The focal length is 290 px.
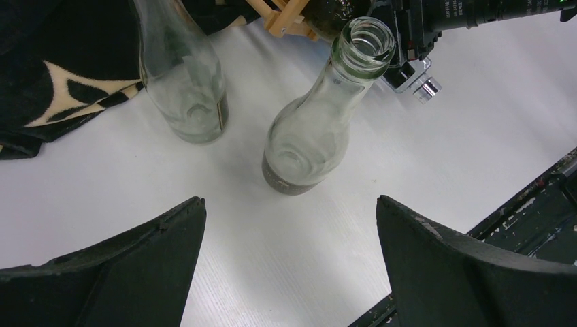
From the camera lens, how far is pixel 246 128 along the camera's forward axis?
1.437 ft

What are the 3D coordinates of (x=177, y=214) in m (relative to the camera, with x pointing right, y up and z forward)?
(-0.045, -0.019, 0.115)

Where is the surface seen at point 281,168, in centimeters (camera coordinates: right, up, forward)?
(-1.2, -0.4, 30.3)

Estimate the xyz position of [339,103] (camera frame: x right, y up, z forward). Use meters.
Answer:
(0.030, 0.039, 0.191)

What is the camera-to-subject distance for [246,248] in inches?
15.67

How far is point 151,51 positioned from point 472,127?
49.5cm

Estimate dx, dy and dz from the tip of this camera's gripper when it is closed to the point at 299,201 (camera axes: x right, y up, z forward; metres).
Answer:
(0.011, -0.034, 0.275)

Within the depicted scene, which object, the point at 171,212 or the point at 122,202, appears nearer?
the point at 171,212

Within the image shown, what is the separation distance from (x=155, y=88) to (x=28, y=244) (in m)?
0.28

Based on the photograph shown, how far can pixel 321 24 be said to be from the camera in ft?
1.06

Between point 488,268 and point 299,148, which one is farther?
point 299,148

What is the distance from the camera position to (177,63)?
0.829 feet

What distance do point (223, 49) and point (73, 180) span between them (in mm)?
282

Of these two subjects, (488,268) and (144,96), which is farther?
(144,96)

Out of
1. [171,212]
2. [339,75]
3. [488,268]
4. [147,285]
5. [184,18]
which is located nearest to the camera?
[488,268]

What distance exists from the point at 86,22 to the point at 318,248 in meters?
0.38

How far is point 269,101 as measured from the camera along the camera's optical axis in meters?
0.45

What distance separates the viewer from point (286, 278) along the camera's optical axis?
39.7 cm

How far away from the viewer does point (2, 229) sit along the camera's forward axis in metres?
0.36

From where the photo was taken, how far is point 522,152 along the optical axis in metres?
0.50

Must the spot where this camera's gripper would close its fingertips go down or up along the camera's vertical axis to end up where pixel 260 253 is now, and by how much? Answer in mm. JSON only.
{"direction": "down", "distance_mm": 102}

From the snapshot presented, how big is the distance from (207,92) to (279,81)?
0.613ft

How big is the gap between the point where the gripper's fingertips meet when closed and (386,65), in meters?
0.09

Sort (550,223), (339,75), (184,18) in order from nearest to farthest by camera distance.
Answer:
(339,75) → (184,18) → (550,223)

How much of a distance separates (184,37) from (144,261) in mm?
209

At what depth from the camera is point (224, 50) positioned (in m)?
0.46

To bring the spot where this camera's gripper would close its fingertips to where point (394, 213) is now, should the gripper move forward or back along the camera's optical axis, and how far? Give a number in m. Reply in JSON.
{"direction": "back", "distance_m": 0.028}
